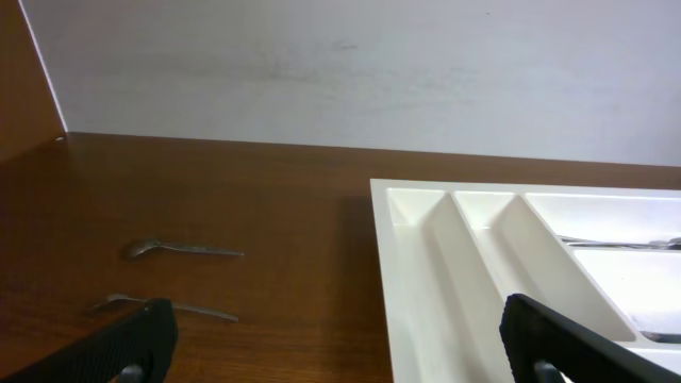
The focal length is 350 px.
Operator: Fingertips to the thin metal utensil at (112, 298): how far? Answer in cm. Format: JSON
Robot: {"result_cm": 30.4}
Operator: Tell me which way, left or right, the TCP should go for the metal spoon at (140, 246). Format: JSON
Robot: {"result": "left"}
Operator: Teleop check — nudging the hand 20 cm forward, would it still be short of the metal spoon at (140, 246)? Format: JSON
Robot: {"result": true}
